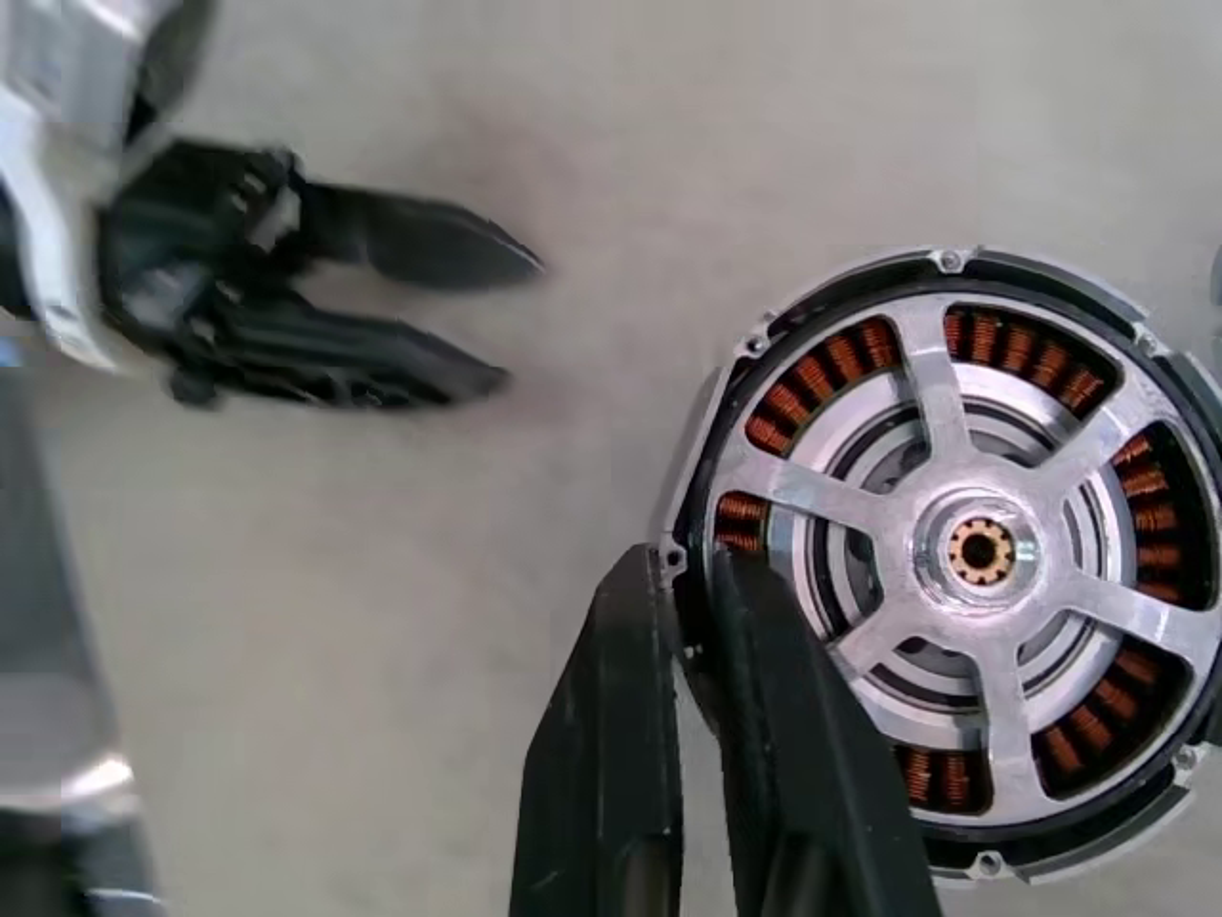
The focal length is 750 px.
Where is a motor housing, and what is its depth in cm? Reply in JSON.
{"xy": [955, 554], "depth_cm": 9.5}
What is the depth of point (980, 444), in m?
0.102
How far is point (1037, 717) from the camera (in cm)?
9.5
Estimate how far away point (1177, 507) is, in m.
0.099
